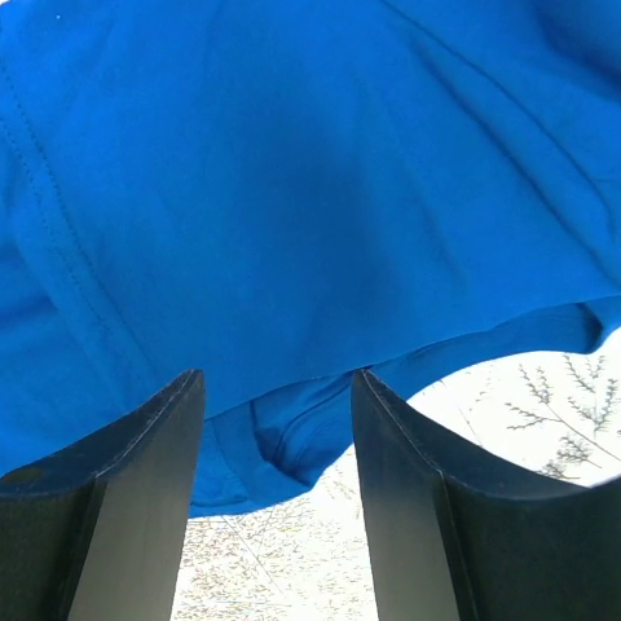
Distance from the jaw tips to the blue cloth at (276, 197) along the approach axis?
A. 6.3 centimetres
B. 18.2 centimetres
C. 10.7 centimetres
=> A. 6.3 centimetres
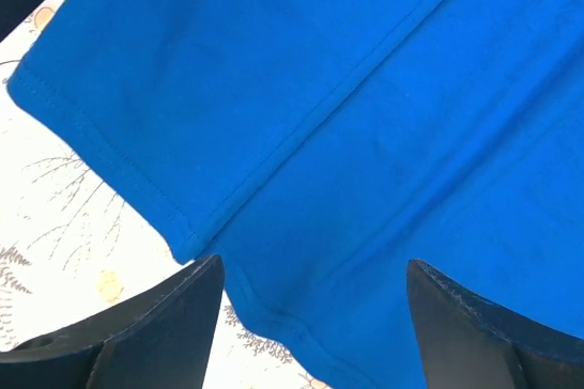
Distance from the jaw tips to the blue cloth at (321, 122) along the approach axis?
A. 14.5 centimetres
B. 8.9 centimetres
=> B. 8.9 centimetres
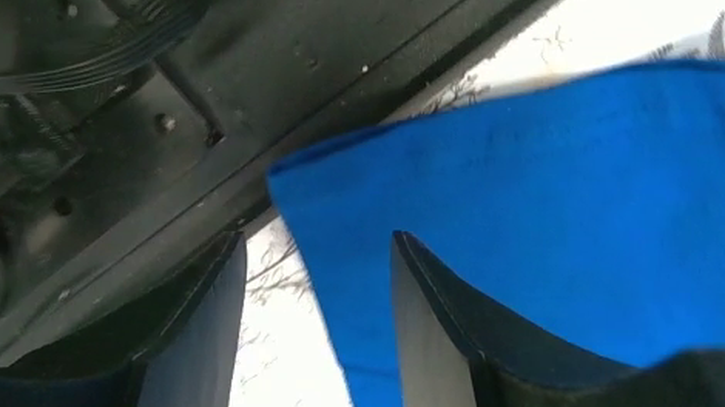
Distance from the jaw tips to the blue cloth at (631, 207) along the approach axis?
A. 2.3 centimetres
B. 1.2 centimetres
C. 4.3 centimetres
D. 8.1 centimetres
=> A. 2.3 centimetres
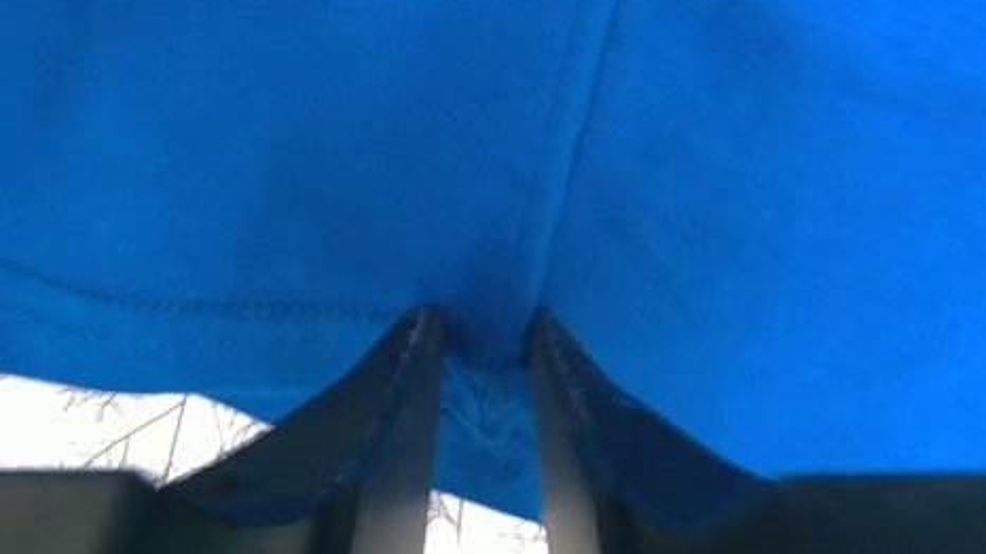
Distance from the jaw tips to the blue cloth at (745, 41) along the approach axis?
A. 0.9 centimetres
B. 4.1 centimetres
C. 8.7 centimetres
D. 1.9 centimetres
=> D. 1.9 centimetres
